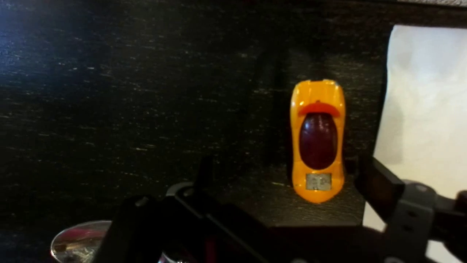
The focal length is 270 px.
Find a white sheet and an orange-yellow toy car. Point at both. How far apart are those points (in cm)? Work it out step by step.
White sheet: pixel (430, 109), depth ≈ 15.8 cm
Orange-yellow toy car: pixel (317, 183), depth ≈ 15.2 cm
Gap in the image plane ≈ 8.1 cm
Depth gap = 15.8 - 15.2 = 0.6 cm
Distance = √(gap in the image plane² + depth gap²) = √(8.1² + 0.6²) = 8.1 cm
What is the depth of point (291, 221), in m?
0.17
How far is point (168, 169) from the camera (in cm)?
17.9
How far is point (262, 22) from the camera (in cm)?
16.3
